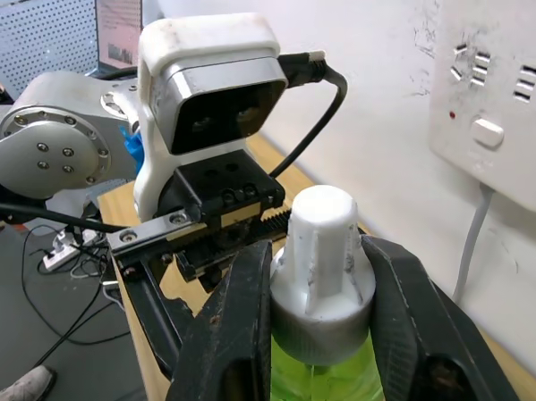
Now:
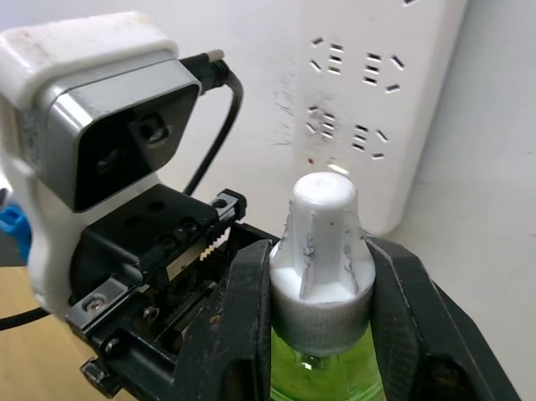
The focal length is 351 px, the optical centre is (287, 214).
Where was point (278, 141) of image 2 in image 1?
[415, 90]
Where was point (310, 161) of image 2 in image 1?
[452, 115]
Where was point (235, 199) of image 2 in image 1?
moved
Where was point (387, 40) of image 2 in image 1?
out of view
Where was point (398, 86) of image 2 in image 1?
out of view
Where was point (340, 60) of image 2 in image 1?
out of view
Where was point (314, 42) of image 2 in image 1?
out of view
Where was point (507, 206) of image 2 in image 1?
out of view
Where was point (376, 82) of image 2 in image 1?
out of view
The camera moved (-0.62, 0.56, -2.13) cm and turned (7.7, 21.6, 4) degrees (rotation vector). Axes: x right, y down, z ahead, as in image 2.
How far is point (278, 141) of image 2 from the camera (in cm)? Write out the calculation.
Same point in image 1: (415, 90)
Lens distortion: small
Without the rotation = (415, 90) rotated by (-7.7, -21.6, -4) degrees = (269, 143)
Shift in x = 269 − 278 = -9 px, too small to triangulate
Depth by eye ≈ 30.9 cm
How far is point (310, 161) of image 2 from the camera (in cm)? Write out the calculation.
Same point in image 1: (452, 115)
Lens distortion: small
Without the rotation = (452, 115) rotated by (-7.7, -21.6, -4) degrees = (302, 166)
Shift in x = 302 − 310 = -8 px, too small to triangulate
Depth by eye ≈ 25.7 cm
